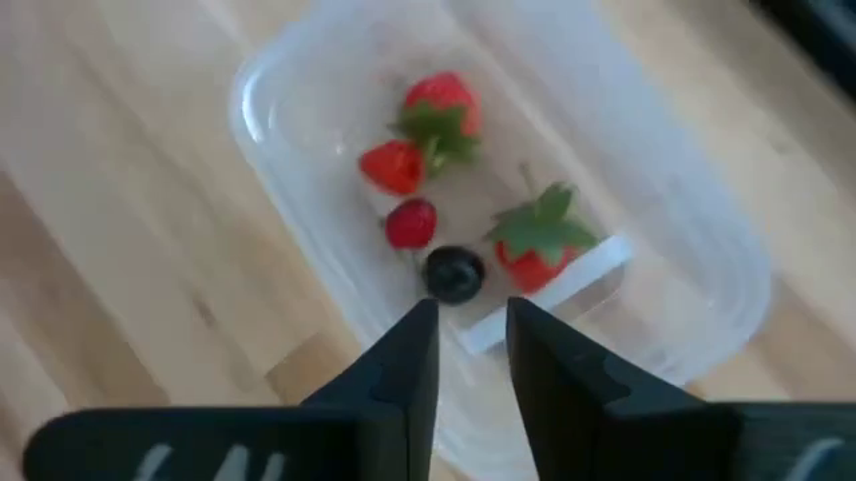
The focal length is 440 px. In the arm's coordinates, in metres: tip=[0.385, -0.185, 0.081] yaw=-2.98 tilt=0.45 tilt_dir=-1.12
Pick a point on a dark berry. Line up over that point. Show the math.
Dark berry: at (455, 273)
Where the gripper would land: (485, 297)
Offset right in the image ≈ -0.013 m
Offset up in the image ≈ 0.010 m
Image right, in the arm's axes = (cos(yaw), sin(yaw)) = (cos(-2.98), sin(-2.98)) = (-0.987, -0.161)
Image up, in the arm's axes = (-sin(yaw), cos(yaw)) = (0.161, -0.987)
Move = offset right × image right + offset up × image up = -0.013 × (-0.987, -0.161) + 0.010 × (0.161, -0.987) = (0.014, -0.008) m
Goal = tip + move = (0.385, -0.185) + (0.014, -0.008) = (0.399, -0.193) m
Length of the move = √(0.014² + (-0.008)²) = 0.016 m
Already lined up (within 0.02 m)? 0.016 < 0.02, so yes
